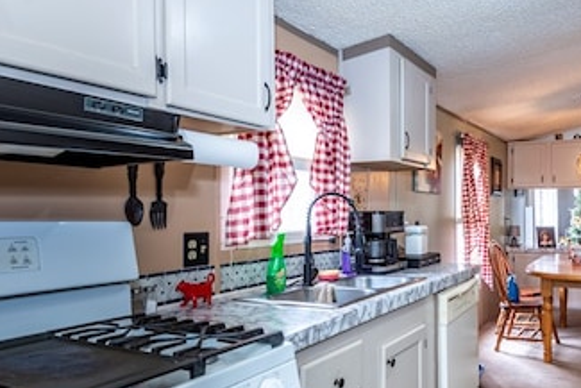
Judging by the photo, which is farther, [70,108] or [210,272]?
[210,272]

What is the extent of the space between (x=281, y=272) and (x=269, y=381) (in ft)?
2.88

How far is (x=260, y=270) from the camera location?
2153 millimetres

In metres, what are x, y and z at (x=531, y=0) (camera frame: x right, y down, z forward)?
(1.19, -0.95, 2.33)

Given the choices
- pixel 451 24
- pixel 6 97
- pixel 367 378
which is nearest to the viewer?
pixel 6 97

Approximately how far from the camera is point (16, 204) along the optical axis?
147cm

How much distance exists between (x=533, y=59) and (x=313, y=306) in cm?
256

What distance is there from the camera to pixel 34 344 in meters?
1.23

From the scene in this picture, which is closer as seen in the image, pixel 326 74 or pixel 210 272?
pixel 210 272

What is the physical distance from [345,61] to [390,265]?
1152 mm

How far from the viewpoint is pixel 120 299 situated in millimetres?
1497

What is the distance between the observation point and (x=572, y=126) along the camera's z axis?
559 centimetres

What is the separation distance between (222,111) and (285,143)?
69 centimetres

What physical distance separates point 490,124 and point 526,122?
1.45 feet

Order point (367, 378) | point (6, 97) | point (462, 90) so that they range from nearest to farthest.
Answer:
point (6, 97)
point (367, 378)
point (462, 90)

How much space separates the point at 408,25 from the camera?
2583mm

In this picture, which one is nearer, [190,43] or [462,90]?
[190,43]

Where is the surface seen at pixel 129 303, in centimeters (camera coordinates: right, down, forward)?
(-44, 32, 152)

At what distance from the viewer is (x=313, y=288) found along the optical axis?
214 centimetres

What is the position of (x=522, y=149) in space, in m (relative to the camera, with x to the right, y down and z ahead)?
(2.96, -0.58, 5.87)

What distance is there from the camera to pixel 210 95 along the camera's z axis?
1.64m

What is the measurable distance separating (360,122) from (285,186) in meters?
0.70

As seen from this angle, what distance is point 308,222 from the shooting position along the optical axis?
7.22 feet
